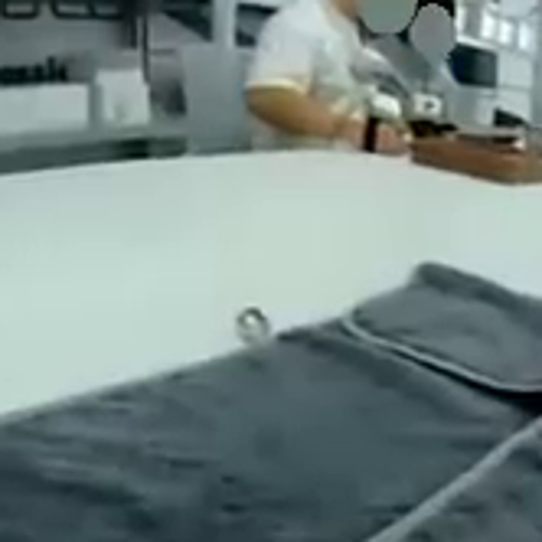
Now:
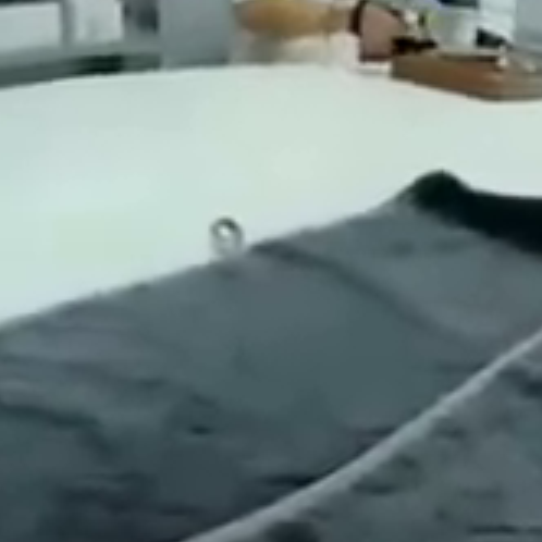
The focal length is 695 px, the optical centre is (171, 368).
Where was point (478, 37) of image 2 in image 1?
[496, 117]
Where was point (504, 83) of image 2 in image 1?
[522, 165]
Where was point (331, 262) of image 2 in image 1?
[354, 350]
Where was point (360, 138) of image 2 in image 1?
[382, 224]
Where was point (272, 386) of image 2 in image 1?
[301, 467]
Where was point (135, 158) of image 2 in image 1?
[166, 246]
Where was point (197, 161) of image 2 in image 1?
[225, 250]
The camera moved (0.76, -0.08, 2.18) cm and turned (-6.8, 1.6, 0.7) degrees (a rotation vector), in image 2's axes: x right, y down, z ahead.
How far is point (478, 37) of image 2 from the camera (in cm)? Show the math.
Same point in image 1: (496, 117)
Lens distortion: too large to triangulate
Depth by eye ≈ 394.1 cm
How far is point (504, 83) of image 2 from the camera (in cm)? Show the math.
Same point in image 1: (522, 165)
Lens distortion: too large to triangulate
Depth by eye ≈ 117.7 cm
